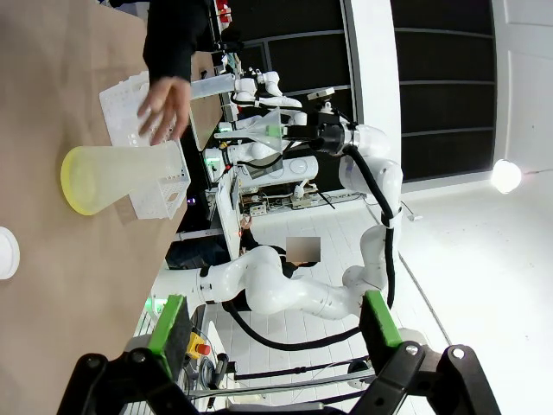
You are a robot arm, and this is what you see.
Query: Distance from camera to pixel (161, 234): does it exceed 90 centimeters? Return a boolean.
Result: false
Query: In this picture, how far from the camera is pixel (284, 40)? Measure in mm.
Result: 4097 millimeters.
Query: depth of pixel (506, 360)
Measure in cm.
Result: Approximately 210.1 centimeters.
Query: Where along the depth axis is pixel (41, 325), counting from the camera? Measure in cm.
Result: Roughly 27.2 centimeters from the viewpoint.
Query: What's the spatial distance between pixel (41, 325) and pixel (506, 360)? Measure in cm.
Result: About 327.8 centimeters, straight-line.
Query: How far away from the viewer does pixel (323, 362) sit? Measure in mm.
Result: Close to 2623 millimeters.
